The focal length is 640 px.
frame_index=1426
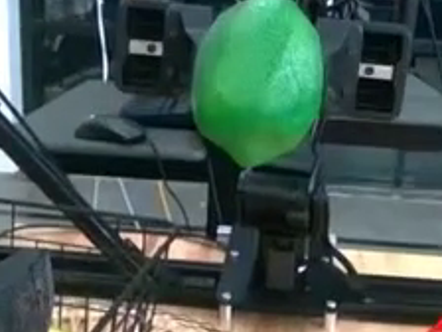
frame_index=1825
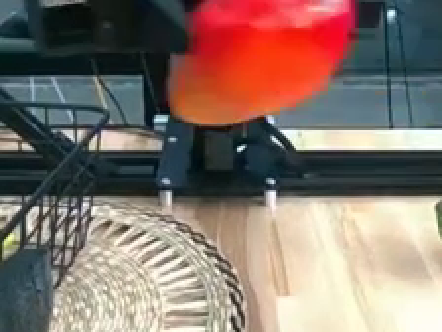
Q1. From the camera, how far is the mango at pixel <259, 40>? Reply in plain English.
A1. That's 26.3 cm.

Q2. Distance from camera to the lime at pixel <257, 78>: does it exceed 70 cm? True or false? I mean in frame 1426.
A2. False.

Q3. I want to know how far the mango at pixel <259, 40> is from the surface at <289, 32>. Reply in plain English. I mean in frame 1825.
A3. Around 1.3 cm.

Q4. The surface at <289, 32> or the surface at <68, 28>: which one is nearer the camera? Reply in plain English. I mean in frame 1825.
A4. Looks like the surface at <289, 32>.

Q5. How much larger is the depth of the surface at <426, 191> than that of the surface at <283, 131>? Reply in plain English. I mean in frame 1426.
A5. Around 325.6 cm, I think.

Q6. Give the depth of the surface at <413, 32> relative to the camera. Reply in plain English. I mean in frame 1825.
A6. Its depth is about 356.8 cm.

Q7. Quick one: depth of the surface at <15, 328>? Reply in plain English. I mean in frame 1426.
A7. It's 9.1 cm away.

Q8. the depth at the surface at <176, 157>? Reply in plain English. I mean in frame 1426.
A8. It's 102.6 cm away.

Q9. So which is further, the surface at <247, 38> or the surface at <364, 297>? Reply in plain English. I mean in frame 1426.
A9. The surface at <364, 297> sits farther back.

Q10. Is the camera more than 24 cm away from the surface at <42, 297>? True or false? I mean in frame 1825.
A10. False.

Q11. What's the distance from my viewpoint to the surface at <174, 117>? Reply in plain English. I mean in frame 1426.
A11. It's 114.4 cm away.

